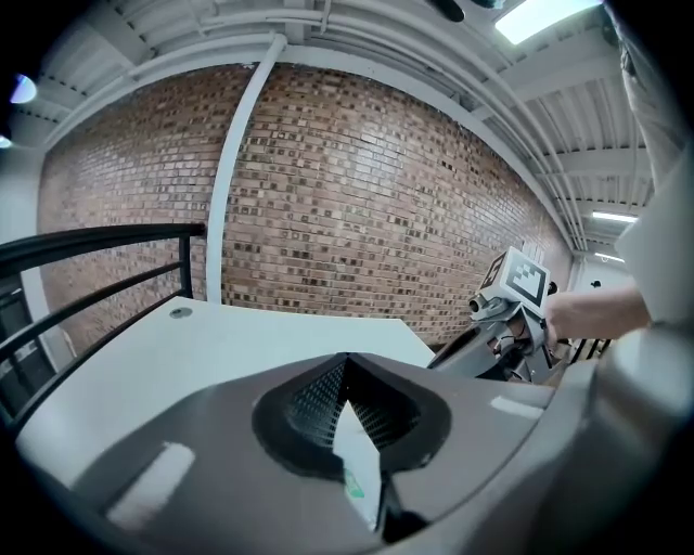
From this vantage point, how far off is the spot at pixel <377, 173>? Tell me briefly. Looks like 106.0 cm.
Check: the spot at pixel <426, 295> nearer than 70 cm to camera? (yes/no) no
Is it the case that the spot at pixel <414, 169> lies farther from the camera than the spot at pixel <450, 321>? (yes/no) no
